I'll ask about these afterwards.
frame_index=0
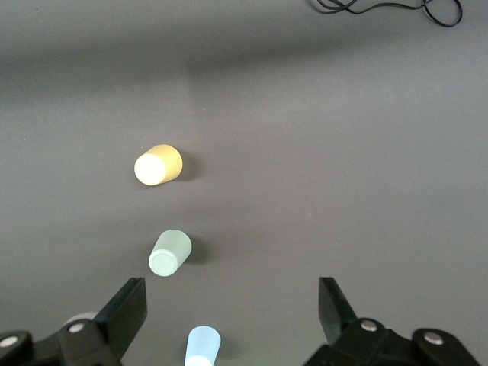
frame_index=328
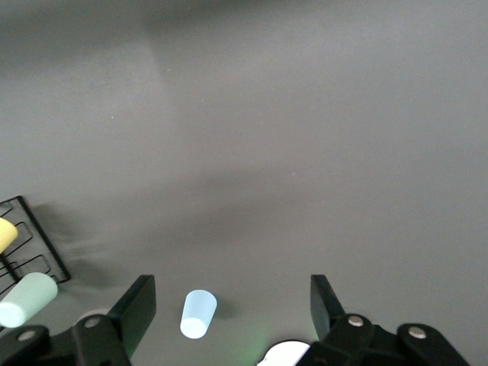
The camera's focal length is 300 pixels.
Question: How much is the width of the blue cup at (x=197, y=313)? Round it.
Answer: About 0.07 meters across.

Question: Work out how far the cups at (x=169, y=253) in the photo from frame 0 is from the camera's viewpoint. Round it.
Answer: It's 0.55 meters away.

